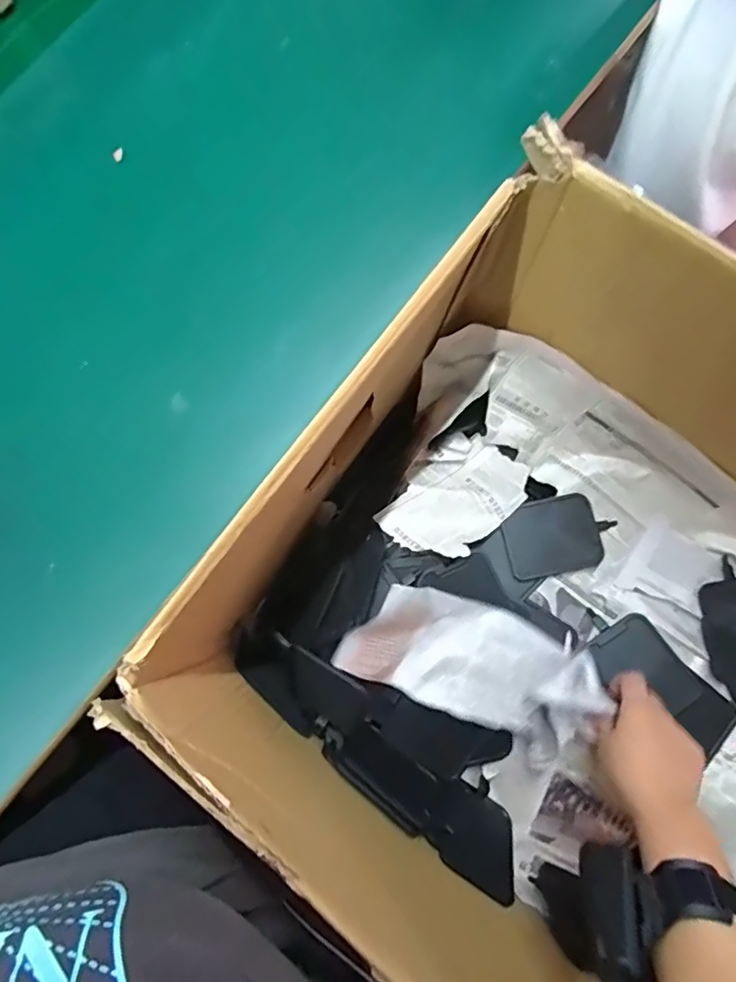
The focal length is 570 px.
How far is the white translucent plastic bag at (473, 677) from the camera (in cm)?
53.7
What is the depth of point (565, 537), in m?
0.603
